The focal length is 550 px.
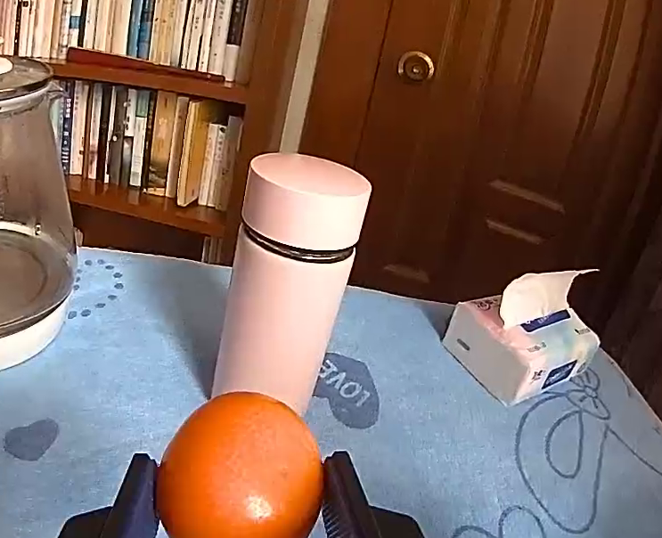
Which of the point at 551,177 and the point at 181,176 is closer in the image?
the point at 181,176

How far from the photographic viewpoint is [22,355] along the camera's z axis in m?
0.31

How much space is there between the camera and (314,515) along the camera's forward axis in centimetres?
10.8

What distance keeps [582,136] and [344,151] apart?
1.723 feet

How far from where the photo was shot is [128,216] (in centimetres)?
115.2

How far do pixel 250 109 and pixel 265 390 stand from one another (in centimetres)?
70.9

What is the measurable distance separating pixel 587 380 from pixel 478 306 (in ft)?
0.49

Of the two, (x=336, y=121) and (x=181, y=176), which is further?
(x=336, y=121)

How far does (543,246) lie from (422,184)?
0.31 m

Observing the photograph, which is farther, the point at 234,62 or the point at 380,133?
the point at 380,133

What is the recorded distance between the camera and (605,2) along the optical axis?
0.96 meters

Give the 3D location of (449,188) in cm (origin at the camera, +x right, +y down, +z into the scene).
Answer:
(25.7, -17.5, 115.8)

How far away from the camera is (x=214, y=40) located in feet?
3.10

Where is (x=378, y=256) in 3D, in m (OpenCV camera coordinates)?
(0.107, -0.030, 1.234)

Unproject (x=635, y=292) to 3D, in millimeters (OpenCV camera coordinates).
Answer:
(632, 31, 1006)

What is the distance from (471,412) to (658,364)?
2.250 ft

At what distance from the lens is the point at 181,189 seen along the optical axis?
1014 mm

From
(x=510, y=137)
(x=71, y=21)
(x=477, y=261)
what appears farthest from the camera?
(x=477, y=261)

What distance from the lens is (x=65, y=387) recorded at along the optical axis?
0.31m

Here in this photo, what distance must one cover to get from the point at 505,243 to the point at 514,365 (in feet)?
2.69

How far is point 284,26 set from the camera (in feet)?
3.01

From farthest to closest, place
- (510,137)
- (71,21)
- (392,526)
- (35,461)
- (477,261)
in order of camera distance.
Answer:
(477,261) > (510,137) > (71,21) > (35,461) > (392,526)

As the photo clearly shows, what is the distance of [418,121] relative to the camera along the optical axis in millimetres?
1116
